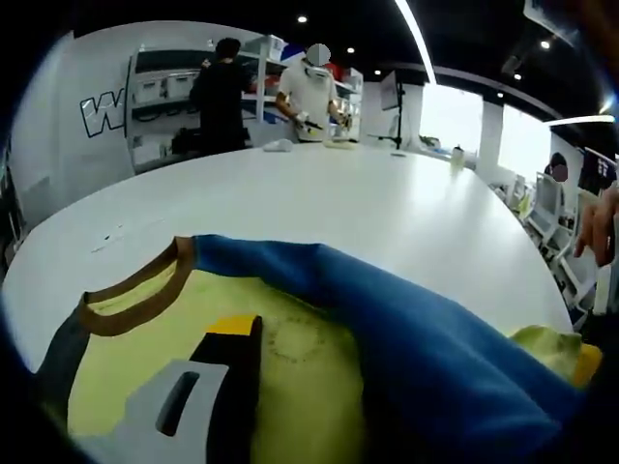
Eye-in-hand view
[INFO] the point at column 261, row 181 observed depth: 41.4 cm
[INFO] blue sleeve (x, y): column 426, row 358
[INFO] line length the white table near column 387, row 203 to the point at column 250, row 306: 27.7 cm
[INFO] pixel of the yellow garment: column 300, row 386
